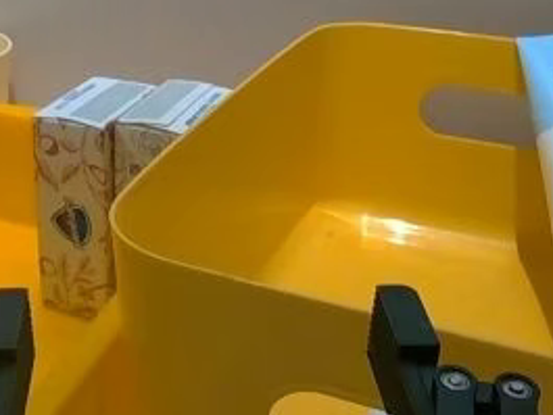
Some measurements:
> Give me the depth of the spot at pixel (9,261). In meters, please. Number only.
0.421
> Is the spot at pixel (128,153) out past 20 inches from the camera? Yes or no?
no
